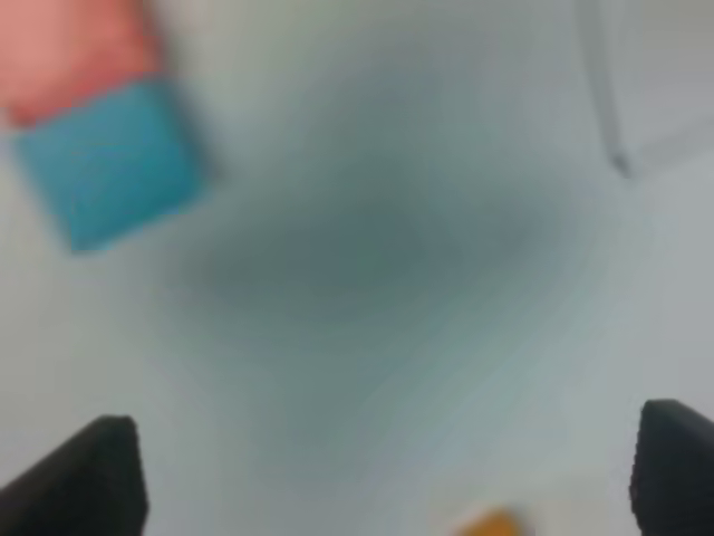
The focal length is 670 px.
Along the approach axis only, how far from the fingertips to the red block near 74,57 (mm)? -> 122 millimetres
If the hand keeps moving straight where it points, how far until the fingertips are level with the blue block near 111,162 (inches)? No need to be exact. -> 5 inches
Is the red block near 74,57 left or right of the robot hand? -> Left
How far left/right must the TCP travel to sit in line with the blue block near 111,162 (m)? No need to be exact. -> Left by 0.08 metres
